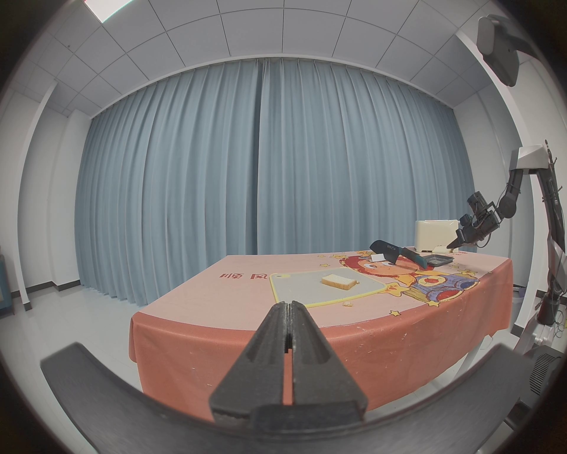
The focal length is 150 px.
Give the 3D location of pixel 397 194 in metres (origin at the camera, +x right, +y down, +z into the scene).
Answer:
(1.123, -0.323, 1.296)

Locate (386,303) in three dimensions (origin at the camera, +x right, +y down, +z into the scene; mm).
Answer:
(192, 142, 237)

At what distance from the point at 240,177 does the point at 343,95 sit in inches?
55.75

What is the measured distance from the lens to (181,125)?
4.008 ft

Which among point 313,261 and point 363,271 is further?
point 313,261

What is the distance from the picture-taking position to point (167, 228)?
123.1cm

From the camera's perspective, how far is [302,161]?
4.120 ft

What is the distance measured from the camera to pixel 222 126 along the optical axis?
1.232m

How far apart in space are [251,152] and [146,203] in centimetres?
116.3

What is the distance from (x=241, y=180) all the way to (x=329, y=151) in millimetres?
801

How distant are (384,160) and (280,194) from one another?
1099 mm

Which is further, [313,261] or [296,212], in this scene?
[296,212]

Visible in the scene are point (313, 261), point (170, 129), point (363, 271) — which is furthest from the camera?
point (170, 129)

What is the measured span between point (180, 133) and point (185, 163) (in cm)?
36.7

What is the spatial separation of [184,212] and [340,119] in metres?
1.706

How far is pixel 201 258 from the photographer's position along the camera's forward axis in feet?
4.133

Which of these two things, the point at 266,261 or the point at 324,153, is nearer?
the point at 266,261

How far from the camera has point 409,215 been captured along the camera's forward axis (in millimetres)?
1306

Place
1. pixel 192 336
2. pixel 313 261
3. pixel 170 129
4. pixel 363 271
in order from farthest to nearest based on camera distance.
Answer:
pixel 170 129
pixel 313 261
pixel 363 271
pixel 192 336

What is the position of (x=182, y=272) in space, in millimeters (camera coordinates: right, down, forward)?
(-944, 426, 1262)

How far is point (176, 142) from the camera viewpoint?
3.990 feet

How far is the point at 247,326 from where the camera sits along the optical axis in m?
0.206

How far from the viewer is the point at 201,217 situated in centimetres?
124.4
